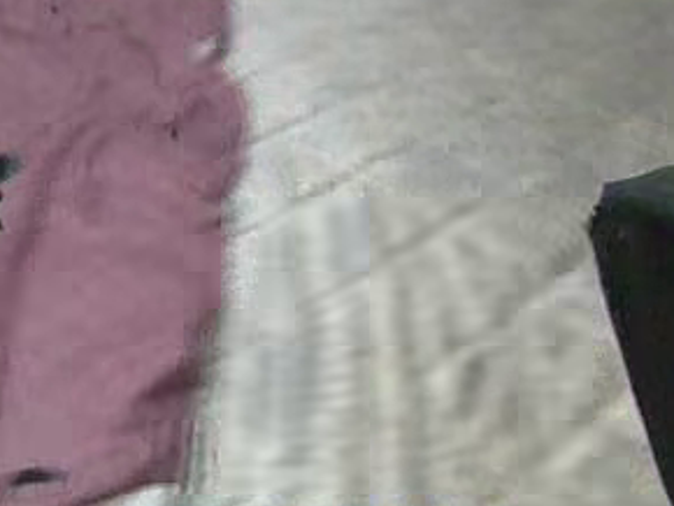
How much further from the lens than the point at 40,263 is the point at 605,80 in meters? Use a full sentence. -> The point at 605,80 is farther from the camera than the point at 40,263 by 0.37 m.
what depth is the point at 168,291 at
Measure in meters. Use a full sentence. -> From the look of it, the point at 168,291 is 0.65 m from the camera.
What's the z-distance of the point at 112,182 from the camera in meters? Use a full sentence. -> The camera depth at the point at 112,182 is 0.75 m.
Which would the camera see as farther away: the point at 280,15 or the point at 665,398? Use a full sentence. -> Out of the point at 280,15 and the point at 665,398, the one further from the camera is the point at 280,15.
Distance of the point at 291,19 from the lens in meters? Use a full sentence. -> The distance between the lens and the point at 291,19 is 1.07 m.
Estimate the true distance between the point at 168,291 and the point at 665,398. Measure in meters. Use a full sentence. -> The point at 168,291 and the point at 665,398 are 0.57 m apart.
